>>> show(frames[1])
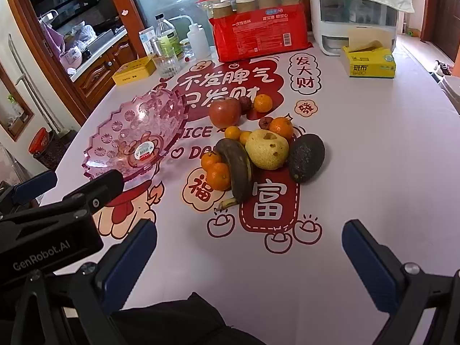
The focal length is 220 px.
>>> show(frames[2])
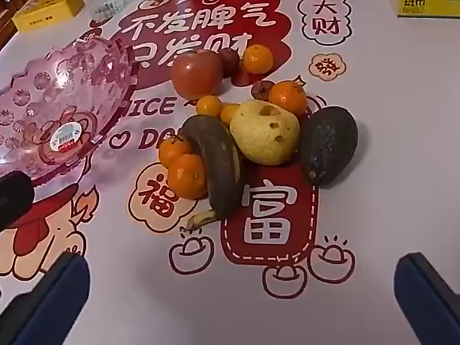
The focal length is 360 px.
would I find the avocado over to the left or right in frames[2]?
right
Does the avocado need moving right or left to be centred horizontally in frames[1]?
left
